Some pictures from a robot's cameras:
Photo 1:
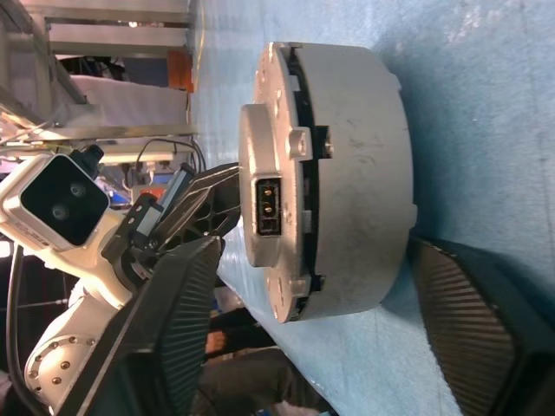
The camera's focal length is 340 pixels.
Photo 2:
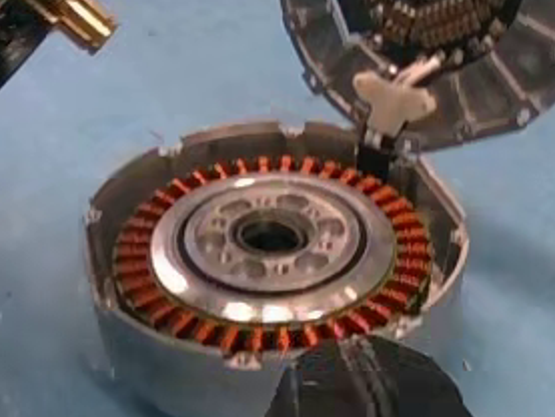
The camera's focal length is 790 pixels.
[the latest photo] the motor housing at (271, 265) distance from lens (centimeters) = 19
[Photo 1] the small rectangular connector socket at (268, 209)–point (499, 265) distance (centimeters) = 6
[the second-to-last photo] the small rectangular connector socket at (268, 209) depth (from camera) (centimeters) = 9
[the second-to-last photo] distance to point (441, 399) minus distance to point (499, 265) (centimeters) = 2
